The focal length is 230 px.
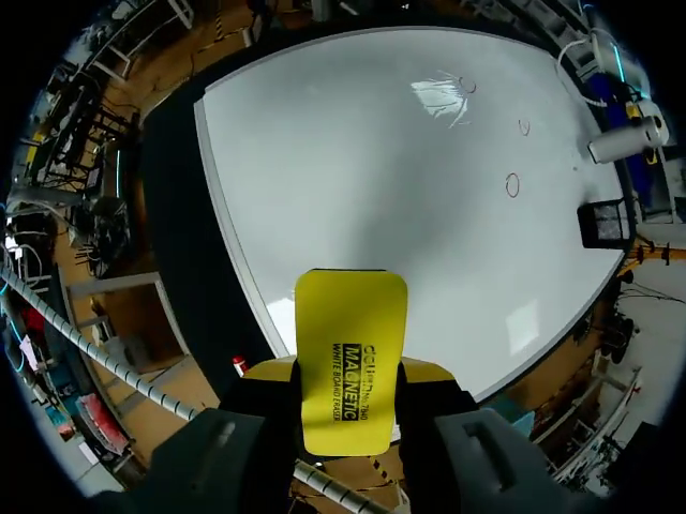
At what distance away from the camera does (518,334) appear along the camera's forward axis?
0.237m

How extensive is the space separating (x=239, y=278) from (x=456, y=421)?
0.786 ft

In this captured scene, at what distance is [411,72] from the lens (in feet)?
0.711

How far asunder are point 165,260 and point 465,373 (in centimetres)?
42.4

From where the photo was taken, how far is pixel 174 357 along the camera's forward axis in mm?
896

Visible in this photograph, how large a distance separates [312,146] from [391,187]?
0.099 metres

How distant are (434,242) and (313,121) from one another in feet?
0.635

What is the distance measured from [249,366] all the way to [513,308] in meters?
0.348

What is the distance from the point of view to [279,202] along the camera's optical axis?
0.227m

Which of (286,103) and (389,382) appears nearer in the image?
(389,382)

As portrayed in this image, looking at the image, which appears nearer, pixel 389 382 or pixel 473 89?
pixel 389 382

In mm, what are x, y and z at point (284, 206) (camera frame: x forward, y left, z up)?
(227, 68, 59)

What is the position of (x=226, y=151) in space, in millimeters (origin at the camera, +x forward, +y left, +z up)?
(223, 149, 135)

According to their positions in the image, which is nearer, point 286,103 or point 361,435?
point 361,435

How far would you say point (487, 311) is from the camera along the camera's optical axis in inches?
9.23

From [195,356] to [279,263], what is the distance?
0.619ft

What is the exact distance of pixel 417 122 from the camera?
0.222 m

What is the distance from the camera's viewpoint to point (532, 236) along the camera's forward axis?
230 millimetres

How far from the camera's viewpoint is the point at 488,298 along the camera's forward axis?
234mm

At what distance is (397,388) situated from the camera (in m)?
0.088

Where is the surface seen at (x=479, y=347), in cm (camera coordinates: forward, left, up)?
(23.7, -16.6, -10.8)
